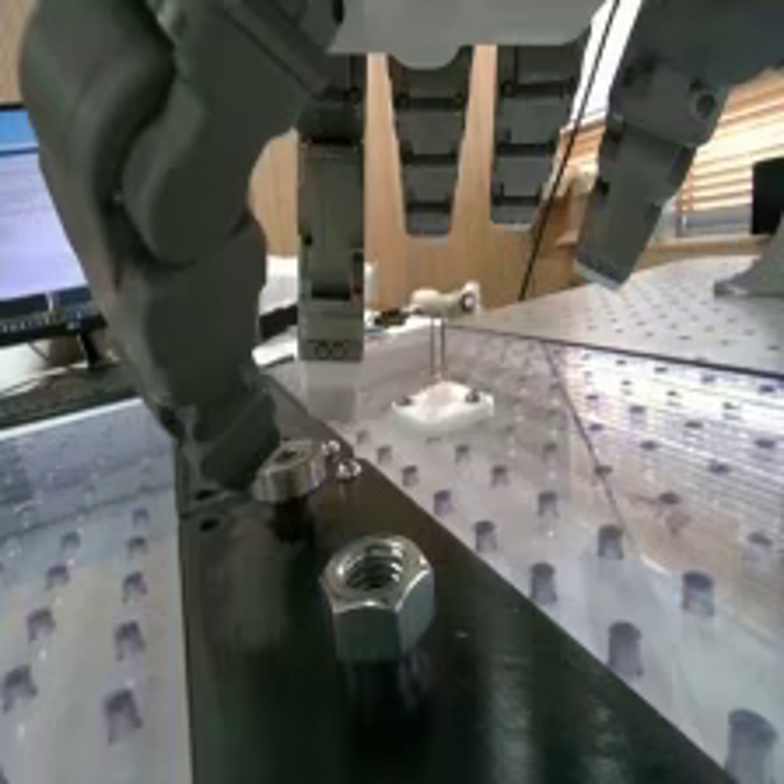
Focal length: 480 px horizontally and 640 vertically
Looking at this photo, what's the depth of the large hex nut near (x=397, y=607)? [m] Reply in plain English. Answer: The camera is separated from the large hex nut near (x=397, y=607) by 0.079 m.
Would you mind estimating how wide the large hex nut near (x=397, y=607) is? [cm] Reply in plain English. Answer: In reality, the large hex nut near (x=397, y=607) is 1.8 cm wide.
